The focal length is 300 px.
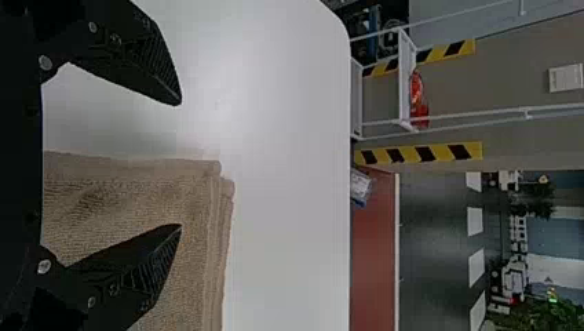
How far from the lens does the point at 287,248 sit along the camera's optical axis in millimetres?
334

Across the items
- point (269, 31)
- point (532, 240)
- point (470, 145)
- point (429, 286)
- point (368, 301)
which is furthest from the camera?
point (532, 240)

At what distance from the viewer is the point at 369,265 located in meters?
2.333

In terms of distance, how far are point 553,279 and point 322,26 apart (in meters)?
14.739

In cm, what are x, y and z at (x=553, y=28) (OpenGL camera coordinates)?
(135.0, 70.3, -153.1)

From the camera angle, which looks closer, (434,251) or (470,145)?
(470,145)

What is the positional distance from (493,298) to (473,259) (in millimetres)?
2766

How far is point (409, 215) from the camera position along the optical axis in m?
3.136

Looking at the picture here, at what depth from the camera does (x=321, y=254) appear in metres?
0.383

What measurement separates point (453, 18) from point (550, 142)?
893 mm

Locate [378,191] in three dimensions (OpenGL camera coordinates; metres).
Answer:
(0.723, -0.225, -2.511)

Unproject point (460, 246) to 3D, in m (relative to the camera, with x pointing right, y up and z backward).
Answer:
(2.939, -1.429, -5.164)

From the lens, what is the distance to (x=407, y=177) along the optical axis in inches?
122.16

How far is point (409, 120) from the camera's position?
156.2cm

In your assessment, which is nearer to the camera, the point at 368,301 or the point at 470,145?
the point at 470,145

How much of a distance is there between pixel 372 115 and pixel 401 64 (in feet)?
1.624

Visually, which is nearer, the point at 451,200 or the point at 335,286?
the point at 335,286

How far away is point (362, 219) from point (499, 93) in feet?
3.938

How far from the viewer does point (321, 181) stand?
1.273ft

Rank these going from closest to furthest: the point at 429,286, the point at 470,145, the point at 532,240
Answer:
1. the point at 470,145
2. the point at 429,286
3. the point at 532,240

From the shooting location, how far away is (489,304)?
24.562 feet

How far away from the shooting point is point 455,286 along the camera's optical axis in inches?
185.26

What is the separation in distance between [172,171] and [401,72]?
1677mm
